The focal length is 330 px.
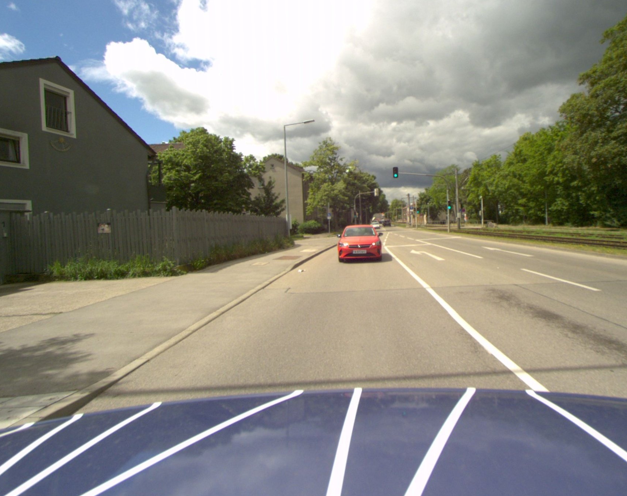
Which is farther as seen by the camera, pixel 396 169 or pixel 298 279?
pixel 396 169

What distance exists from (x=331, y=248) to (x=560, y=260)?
1292cm

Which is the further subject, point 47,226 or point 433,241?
point 433,241

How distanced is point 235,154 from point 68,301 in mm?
33152

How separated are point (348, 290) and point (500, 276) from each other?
14.1ft

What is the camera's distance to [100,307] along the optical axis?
7794 millimetres

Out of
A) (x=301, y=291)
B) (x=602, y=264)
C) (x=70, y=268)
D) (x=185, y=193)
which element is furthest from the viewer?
(x=185, y=193)

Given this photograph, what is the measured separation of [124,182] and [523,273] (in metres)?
18.9

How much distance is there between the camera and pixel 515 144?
50218 millimetres

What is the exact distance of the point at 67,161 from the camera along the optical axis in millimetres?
15939

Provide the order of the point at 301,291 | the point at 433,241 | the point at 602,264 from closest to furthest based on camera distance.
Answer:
the point at 301,291, the point at 602,264, the point at 433,241

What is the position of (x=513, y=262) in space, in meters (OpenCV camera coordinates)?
(7.12, 0.52, 11.00)

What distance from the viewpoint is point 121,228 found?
1097 cm

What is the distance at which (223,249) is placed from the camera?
45.1 ft

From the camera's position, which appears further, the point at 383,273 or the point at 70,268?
the point at 70,268

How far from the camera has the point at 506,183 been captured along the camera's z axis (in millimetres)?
44601

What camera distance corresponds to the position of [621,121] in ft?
70.8

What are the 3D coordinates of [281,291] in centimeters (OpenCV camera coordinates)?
(-72, 106, 869)

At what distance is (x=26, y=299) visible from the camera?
9382 millimetres

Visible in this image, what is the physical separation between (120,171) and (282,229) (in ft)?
29.4

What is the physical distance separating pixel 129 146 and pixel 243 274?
12.4m

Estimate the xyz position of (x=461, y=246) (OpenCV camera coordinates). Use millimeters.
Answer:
(8265, -54, 17557)

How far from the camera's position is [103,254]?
11.1m
